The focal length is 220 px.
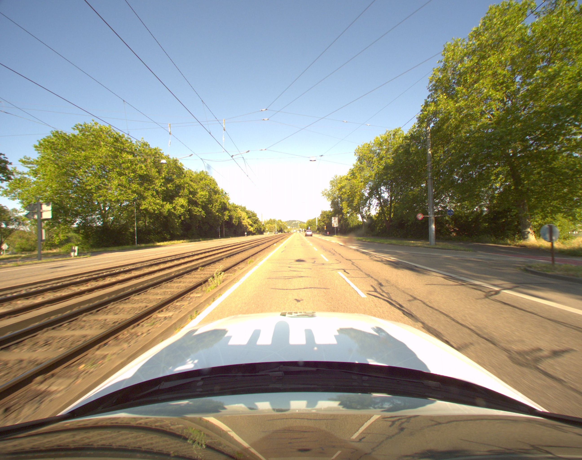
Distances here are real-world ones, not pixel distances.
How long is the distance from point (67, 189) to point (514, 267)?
4268cm

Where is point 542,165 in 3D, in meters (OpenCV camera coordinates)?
(16.56, -4.20, 14.57)

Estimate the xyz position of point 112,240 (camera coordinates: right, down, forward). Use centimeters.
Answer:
(-2819, 180, 3360)

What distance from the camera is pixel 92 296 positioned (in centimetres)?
547

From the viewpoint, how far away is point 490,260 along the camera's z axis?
10.1 metres

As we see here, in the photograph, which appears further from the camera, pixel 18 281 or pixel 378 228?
pixel 378 228

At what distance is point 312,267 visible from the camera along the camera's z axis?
9081 millimetres

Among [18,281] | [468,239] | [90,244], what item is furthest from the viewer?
[90,244]

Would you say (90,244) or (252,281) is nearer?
(252,281)

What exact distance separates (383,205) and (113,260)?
112 feet

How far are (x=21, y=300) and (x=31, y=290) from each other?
108 cm

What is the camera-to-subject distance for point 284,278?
7.10m

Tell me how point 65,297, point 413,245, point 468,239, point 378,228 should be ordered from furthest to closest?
point 378,228 > point 468,239 > point 413,245 > point 65,297

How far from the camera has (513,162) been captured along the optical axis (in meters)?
17.2

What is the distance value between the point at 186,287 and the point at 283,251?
32.4 feet

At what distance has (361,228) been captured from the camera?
52.5 meters

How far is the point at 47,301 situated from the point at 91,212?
30997 millimetres

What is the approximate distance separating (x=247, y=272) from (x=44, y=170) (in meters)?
31.6

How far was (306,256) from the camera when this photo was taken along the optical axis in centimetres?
1326

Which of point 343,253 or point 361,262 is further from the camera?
point 343,253

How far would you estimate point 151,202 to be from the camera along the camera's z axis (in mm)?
30773

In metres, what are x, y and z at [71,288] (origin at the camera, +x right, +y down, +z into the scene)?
(-7.33, 1.93, 7.13)

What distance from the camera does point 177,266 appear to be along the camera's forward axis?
1080 centimetres
